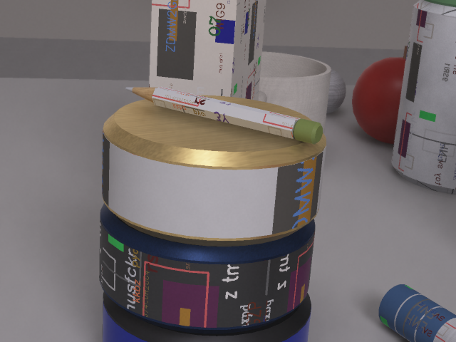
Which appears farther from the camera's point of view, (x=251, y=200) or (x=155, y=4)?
(x=155, y=4)

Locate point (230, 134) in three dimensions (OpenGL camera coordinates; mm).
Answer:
(1, 13, -287)

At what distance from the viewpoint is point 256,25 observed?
0.428 meters

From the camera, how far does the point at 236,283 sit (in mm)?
280

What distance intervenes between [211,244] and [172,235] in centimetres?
1.4

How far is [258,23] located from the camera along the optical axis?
0.435 metres

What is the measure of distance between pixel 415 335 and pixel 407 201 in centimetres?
19.5

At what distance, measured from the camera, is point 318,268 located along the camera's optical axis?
0.427 metres

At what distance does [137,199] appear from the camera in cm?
27.7

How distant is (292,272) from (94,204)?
225mm

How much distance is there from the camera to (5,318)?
358 mm

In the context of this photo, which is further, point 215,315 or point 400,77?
point 400,77

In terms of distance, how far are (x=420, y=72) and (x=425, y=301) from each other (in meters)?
0.228

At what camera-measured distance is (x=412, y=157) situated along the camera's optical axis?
21.91 inches

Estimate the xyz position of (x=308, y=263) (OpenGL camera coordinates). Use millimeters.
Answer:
(31, -36, -306)

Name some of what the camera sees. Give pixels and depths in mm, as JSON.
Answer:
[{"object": "pencil", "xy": [233, 113], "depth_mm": 294}]

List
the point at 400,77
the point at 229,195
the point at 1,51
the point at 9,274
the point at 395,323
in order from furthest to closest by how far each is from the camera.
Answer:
the point at 1,51, the point at 400,77, the point at 9,274, the point at 395,323, the point at 229,195

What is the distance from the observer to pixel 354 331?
0.367 meters
